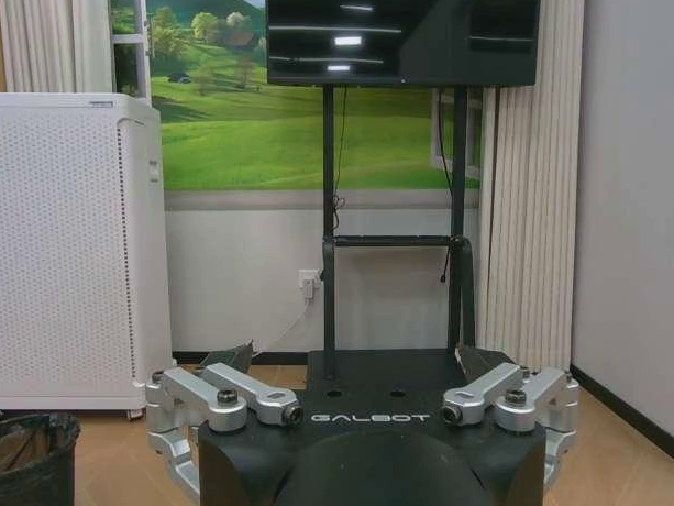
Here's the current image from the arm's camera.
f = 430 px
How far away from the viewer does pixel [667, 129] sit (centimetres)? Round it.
The depth is 128 cm.

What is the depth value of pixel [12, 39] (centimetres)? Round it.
160 cm.

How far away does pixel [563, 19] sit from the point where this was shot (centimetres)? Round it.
159 cm from the camera.

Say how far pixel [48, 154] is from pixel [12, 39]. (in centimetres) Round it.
About 67 cm apart.

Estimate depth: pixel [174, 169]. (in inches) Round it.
Estimated at 72 in.

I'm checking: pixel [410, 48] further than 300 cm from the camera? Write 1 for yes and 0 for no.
0

